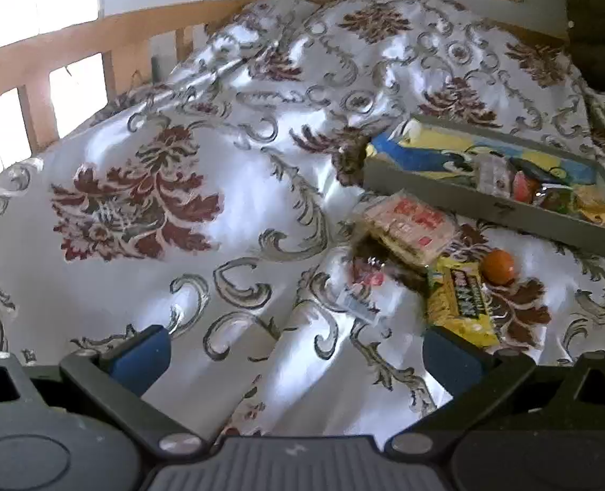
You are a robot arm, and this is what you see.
Prompt: The wooden rail at <0, 77>: less than 200 millimetres from camera?
Response: no

Prompt: The spot at <207, 243>: less than 400 millimetres from camera?
Response: yes

Prompt: The spot at <428, 73>: less than 300 millimetres from camera?
Response: no

Prompt: The spot at <215, 325>: less than 410 millimetres from camera?
Response: yes

